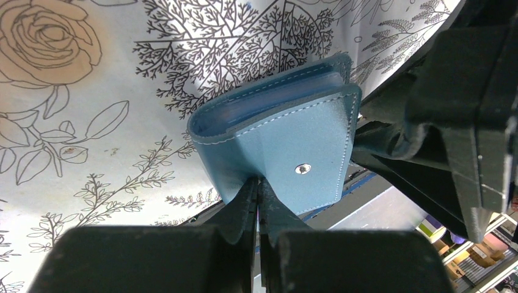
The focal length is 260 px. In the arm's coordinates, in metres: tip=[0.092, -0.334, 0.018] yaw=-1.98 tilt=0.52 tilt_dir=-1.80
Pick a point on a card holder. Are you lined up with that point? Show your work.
Card holder: pixel (272, 131)
Where the gripper would land: (248, 170)
Error right in the image: about 0.002 m
Error up in the image: about 0.045 m
Image right, in the arm's axes = (cos(yaw), sin(yaw)) = (cos(-1.98), sin(-1.98)) = (-0.398, -0.917)
Image up, in the arm's axes = (-sin(yaw), cos(yaw)) = (0.917, -0.398)
Move = error right * image right + error up * image up = 0.002 * (-0.398, -0.917) + 0.045 * (0.917, -0.398) = (0.040, -0.020) m
Goal = tip + move = (0.092, -0.334) + (0.040, -0.020) = (0.132, -0.354) m
Distance to move = sqrt(0.040^2 + (-0.020)^2) = 0.045 m
Lined up (within 0.02 m)? 0.045 >= 0.02, so no
